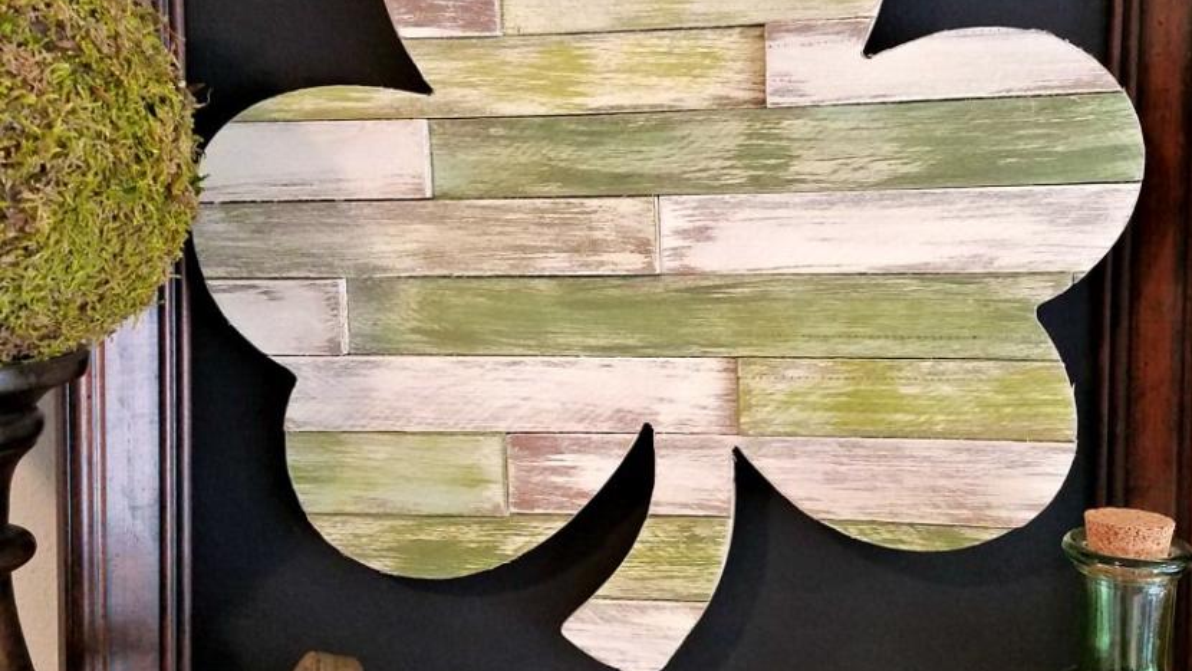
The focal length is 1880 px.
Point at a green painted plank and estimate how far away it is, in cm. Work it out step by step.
Pixel: (704, 316)
Opposite edges: (352, 316), (1066, 285)
Size in the image = sqrt((1066 - 352)^2 + (316 - 285)^2) = 715 px
Actual size: about 26.7 cm
Distance from the camera = focal length * actual size / size in the image = 1880 * 26.7 / 715 = 70.2 cm
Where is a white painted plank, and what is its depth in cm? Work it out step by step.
Pixel: (895, 230)
Opposite edges: (659, 234), (1125, 220)
Size in the image = sqrt((1125 - 659)^2 + (234 - 220)^2) = 466 px
Actual size: about 17.1 cm
Distance from the camera = focal length * actual size / size in the image = 1880 * 17.1 / 466 = 69.0 cm
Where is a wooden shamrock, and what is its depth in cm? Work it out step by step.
Pixel: (665, 211)
Opposite edges: (197, 233), (1135, 197)
Size in the image = sqrt((1135 - 197)^2 + (233 - 197)^2) = 939 px
Actual size: about 34.9 cm
Distance from the camera = focal length * actual size / size in the image = 1880 * 34.9 / 939 = 69.9 cm
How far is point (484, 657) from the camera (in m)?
0.738
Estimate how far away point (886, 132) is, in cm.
68.7
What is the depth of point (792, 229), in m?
0.695
